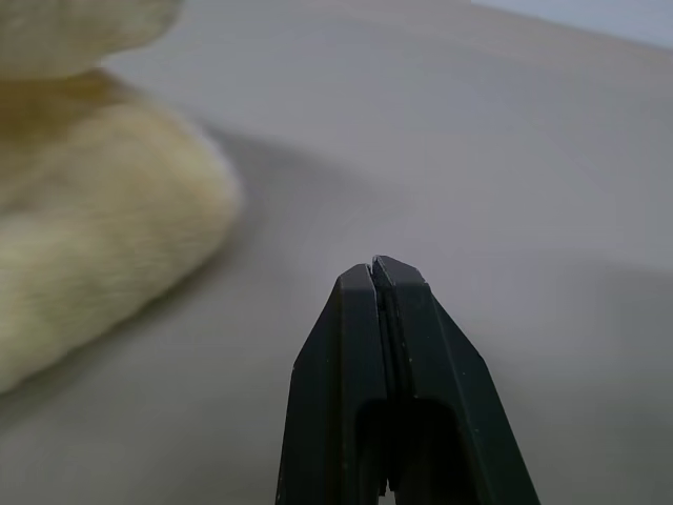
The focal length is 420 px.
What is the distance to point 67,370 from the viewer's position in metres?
0.105

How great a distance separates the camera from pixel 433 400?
0.189 feet

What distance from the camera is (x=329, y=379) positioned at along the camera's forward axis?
2.46 inches

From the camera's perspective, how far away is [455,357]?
0.213ft

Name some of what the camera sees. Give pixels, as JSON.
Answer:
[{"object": "towel", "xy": [95, 243]}]

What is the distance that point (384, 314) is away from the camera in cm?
7.4

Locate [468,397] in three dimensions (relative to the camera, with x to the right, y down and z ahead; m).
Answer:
(0.020, 0.021, 0.060)

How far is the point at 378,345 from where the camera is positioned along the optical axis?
0.065 metres

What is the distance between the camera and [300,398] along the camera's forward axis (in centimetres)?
6.0

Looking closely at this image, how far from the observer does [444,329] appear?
6.9cm

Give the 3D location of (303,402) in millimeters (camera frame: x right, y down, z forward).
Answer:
(-4, 22, 60)
